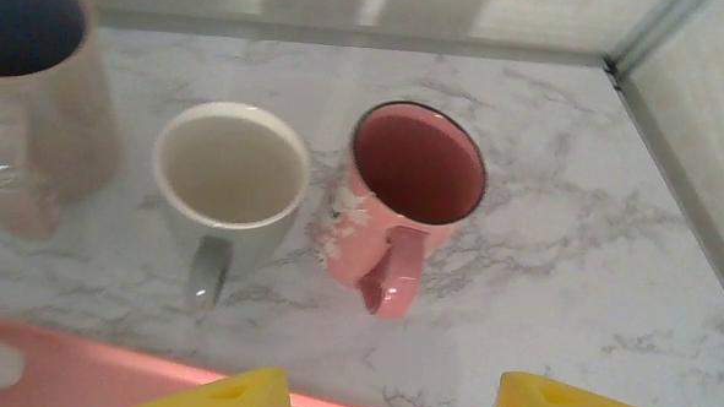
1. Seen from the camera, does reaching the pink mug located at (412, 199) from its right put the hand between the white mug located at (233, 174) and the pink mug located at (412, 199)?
no
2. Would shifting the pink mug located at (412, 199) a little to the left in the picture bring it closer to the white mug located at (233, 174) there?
yes
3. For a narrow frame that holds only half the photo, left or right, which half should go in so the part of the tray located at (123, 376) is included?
left
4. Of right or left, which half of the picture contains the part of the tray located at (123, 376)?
left
